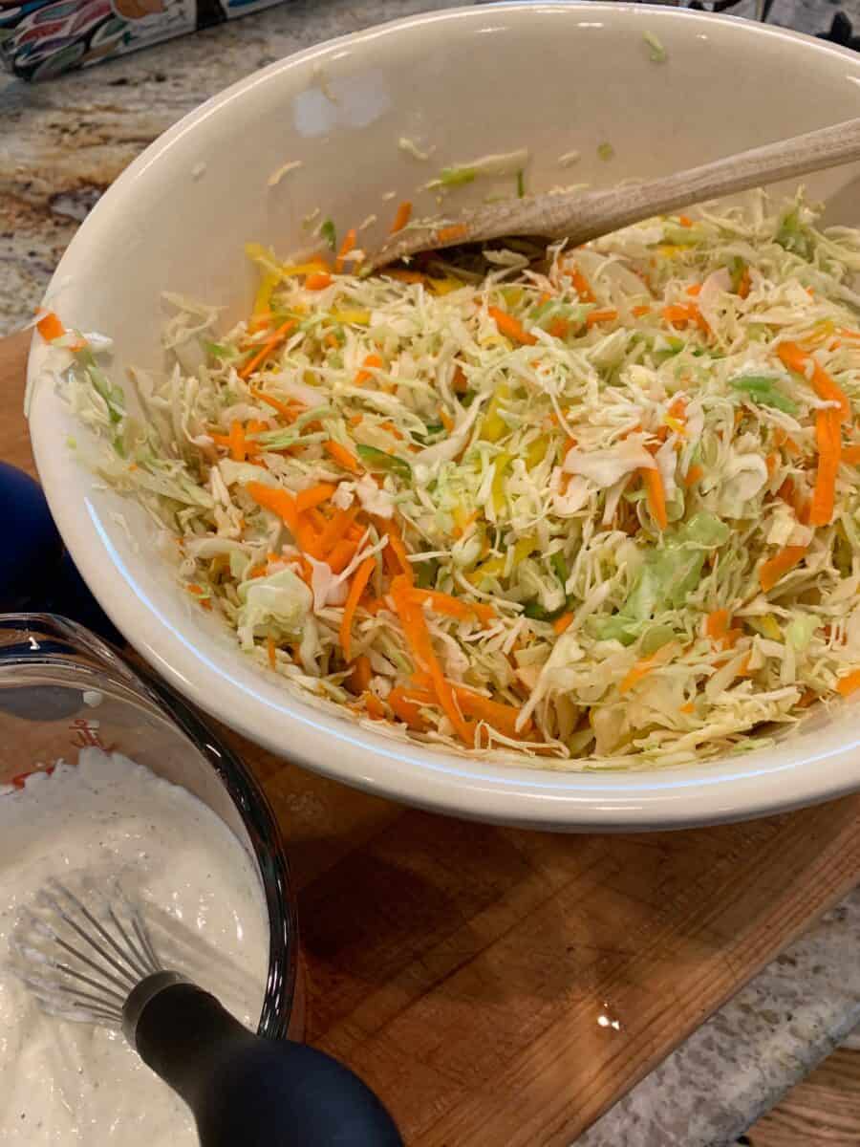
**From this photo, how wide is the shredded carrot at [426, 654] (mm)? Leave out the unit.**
6

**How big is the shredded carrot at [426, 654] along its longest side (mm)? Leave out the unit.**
61

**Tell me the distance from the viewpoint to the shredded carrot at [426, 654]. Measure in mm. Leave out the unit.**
477

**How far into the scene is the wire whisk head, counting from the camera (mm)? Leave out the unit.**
464

